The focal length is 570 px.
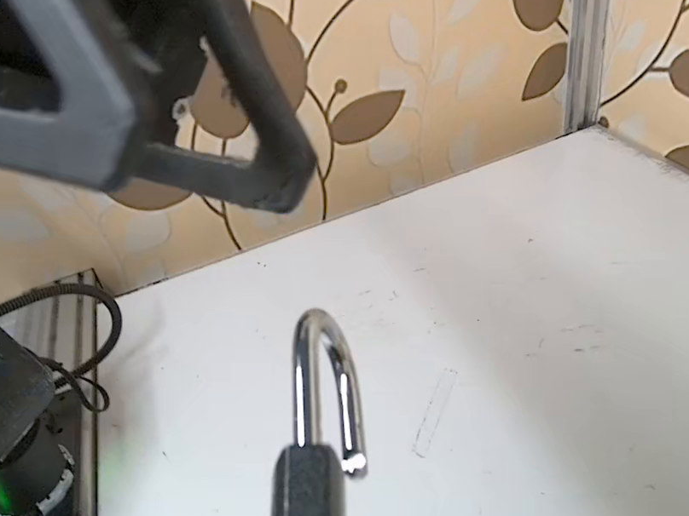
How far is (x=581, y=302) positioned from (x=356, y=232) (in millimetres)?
267

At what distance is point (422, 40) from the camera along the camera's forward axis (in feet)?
2.457

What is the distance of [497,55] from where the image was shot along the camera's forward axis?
800 millimetres

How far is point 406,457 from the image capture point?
1.511 feet

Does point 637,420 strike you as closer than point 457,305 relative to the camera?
Yes

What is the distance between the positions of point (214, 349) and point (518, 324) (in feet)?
0.990

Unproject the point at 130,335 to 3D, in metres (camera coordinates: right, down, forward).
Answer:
(-0.238, 0.081, 0.623)

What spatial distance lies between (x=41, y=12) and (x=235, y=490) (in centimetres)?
42.6

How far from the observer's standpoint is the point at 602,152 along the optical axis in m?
0.777

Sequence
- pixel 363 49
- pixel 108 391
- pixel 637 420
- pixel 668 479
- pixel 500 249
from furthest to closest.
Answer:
pixel 363 49 → pixel 500 249 → pixel 108 391 → pixel 637 420 → pixel 668 479

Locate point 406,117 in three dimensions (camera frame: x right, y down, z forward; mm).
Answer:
(84, -182, 797)

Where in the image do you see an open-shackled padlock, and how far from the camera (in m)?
(308, 507), 0.091 m

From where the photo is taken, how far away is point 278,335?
592 mm

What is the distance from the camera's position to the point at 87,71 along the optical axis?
0.088 metres

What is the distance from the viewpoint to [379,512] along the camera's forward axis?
42.8 centimetres

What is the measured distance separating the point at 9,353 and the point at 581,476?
0.426m

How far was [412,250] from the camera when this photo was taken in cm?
66.9

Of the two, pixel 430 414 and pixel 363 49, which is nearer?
pixel 430 414
